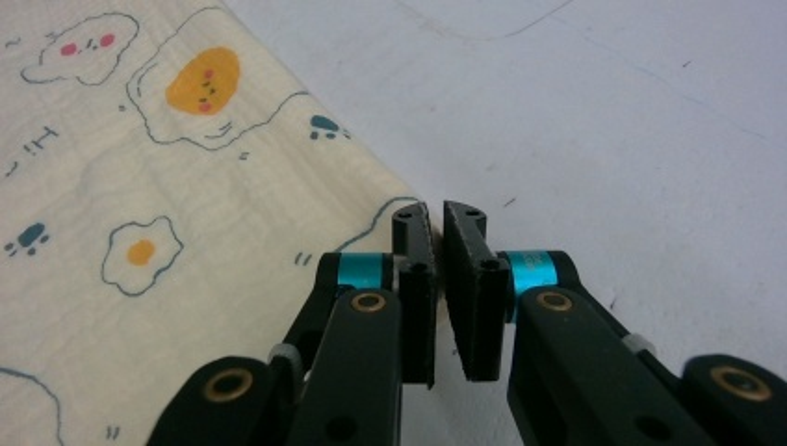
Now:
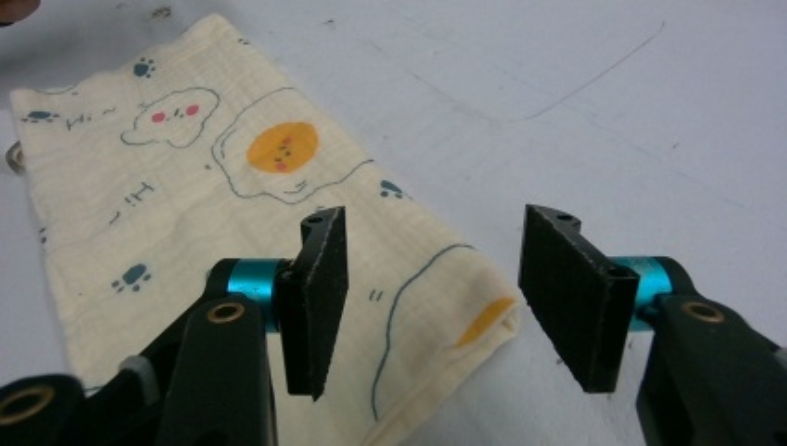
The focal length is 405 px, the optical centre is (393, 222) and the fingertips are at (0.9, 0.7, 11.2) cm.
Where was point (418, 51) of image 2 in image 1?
out of view
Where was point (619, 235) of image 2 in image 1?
[606, 174]
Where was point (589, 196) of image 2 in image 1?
[577, 127]
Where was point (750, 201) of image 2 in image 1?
[773, 130]
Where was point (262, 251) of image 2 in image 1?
[177, 207]
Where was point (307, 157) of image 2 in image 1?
[230, 92]
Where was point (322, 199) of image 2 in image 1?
[247, 144]
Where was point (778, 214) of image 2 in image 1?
out of view
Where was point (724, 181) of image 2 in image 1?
[743, 106]
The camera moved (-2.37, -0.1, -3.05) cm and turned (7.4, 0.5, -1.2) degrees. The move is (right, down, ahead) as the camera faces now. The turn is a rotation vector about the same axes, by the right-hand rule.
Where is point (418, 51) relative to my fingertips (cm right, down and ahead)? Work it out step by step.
Same point in image 1: out of view, so can't triangulate
Depth by eye ≈ 25.0 cm
Right of the camera = (x − centre x) × depth / focal length = (418 − 393) × 25.0 / 405 = 1.5 cm
Down from the camera = (y − centre y) × depth / focal length = (51 − 222) × 25.0 / 405 = -10.6 cm
From the fingertips = (right, down, depth) − fingertips = (1.5, -10.6, 25.0) − (0.9, 0.7, 11.2) = (0.6, -11.3, 13.8) cm
Would closing now pinch that exact spot? no
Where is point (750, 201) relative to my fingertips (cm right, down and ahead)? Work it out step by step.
Same point in image 1: (773, 130)
Lens distortion: small, but the shift is too small to rely on once the turn is undone
Depth by eye ≈ 15.9 cm
Right of the camera ≈ 14.2 cm
Down from the camera ≈ -0.8 cm
From the fingertips = (right, down, depth) − fingertips = (14.2, -0.8, 15.9) − (0.9, 0.7, 11.2) = (13.3, -1.5, 4.7) cm
Would closing now pinch that exact spot? no
